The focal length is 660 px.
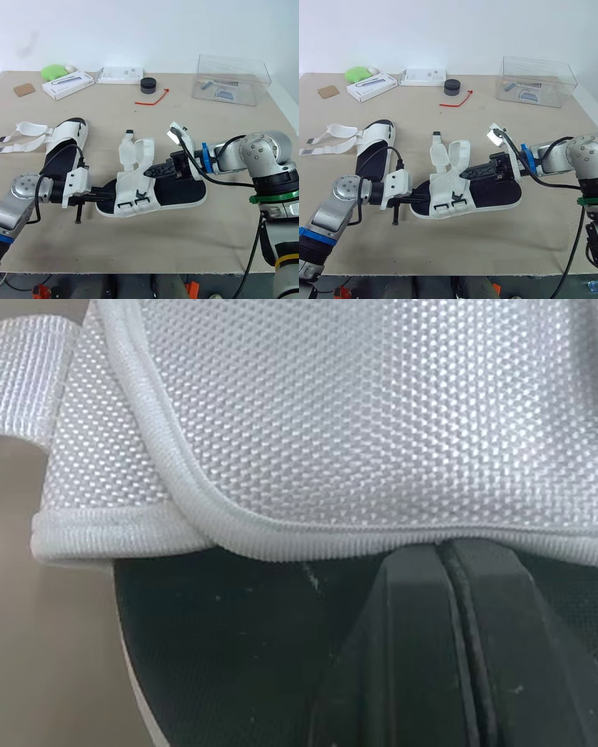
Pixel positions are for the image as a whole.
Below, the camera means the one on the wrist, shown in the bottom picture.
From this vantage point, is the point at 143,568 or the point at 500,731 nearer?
the point at 500,731

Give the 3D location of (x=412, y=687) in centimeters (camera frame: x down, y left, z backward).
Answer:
(1.6, -1.1, -6.0)

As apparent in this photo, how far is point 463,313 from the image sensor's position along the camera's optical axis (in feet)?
0.33

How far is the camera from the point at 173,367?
11.3 centimetres

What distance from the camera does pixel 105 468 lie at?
114mm

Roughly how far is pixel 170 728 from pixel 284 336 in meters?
0.06

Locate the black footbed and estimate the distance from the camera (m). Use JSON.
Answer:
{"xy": [235, 685], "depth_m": 0.098}

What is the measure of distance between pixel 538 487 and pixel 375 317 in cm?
3.7

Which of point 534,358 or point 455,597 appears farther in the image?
point 534,358

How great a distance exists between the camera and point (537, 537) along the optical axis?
9.0 cm

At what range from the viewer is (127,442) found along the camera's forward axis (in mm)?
115

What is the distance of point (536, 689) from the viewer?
5.8cm

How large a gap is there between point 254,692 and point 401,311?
0.06 meters

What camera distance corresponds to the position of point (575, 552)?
0.09 metres

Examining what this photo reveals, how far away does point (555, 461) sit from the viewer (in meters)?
0.09

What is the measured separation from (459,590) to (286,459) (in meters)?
0.04

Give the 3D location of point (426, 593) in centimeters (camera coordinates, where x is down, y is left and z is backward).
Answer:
(0.8, -1.4, -7.2)
